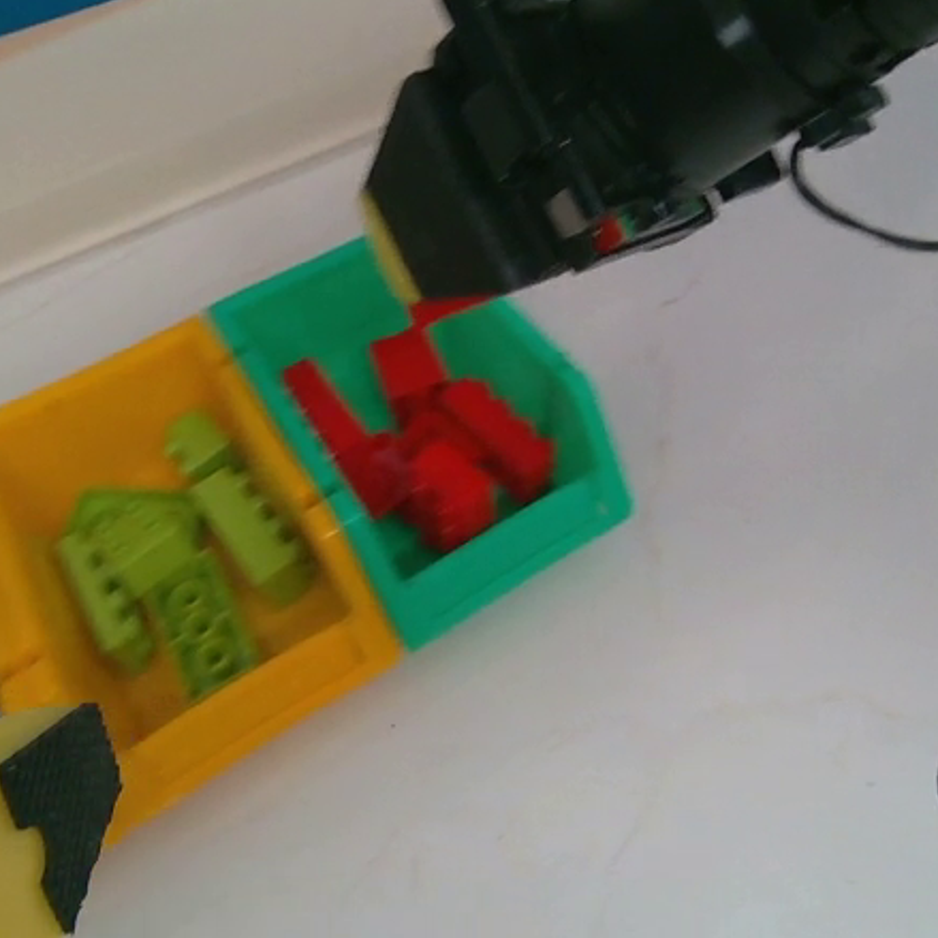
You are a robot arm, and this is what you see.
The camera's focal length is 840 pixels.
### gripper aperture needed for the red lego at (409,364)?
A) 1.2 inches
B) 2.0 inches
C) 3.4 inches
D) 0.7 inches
A

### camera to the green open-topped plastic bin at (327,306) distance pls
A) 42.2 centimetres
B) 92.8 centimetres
A

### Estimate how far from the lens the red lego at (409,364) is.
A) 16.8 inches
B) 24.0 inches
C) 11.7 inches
A

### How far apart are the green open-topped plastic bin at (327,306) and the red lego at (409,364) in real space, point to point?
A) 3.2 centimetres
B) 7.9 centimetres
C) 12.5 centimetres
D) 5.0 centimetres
D

